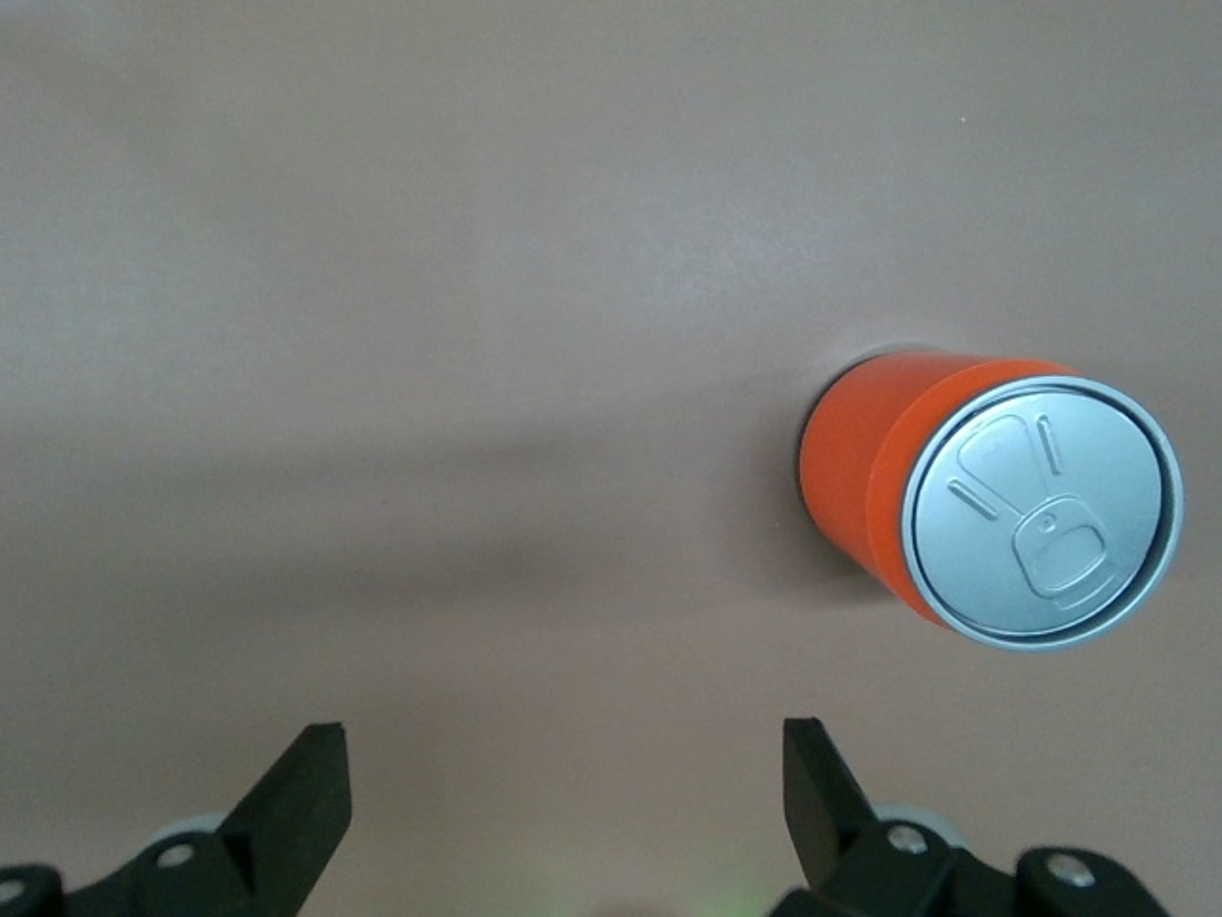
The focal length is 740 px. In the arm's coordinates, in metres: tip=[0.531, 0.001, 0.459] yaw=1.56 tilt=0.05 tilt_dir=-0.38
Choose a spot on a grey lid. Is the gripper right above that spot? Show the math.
Grey lid: pixel (1045, 495)
Spot straight below the gripper: (606, 444)
Offset right in the image ~ 0.260 m
Offset up in the image ~ -0.007 m
Image right, in the arm's axes = (cos(yaw), sin(yaw)) = (cos(1.56), sin(1.56)) = (0.011, 1.000)
Image up, in the arm's axes = (-sin(yaw), cos(yaw)) = (-1.000, 0.011)
Move = offset right * image right + offset up * image up = 0.260 * (0.011, 1.000) + (-0.007) * (-1.000, 0.011) = (0.010, 0.260) m
New position = tip + move = (0.531, 0.001) + (0.010, 0.260) = (0.541, 0.261) m
Distance to move = sqrt(0.010**2 + 0.260**2) = 0.260 m
Lined up (within 0.02 m)? 0.260 >= 0.02, so no
